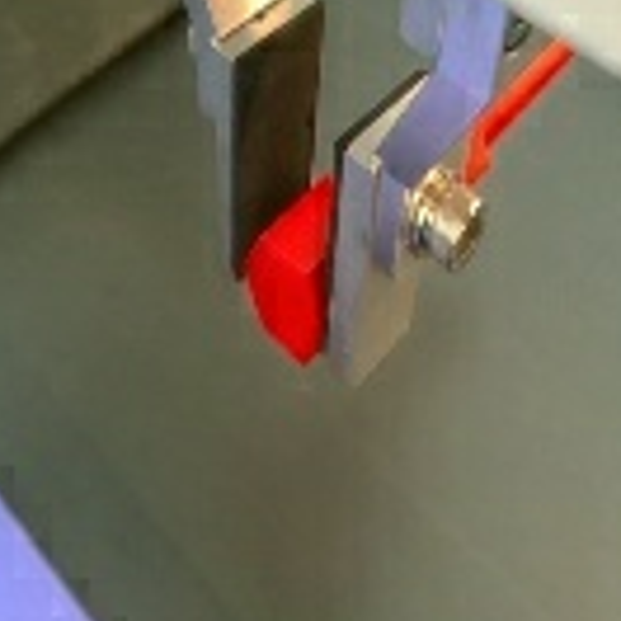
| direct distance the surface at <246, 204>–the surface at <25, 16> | 171 mm |
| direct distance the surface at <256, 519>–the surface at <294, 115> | 99 mm |
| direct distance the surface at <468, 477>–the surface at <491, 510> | 10 mm |
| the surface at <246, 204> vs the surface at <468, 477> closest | the surface at <246, 204> |
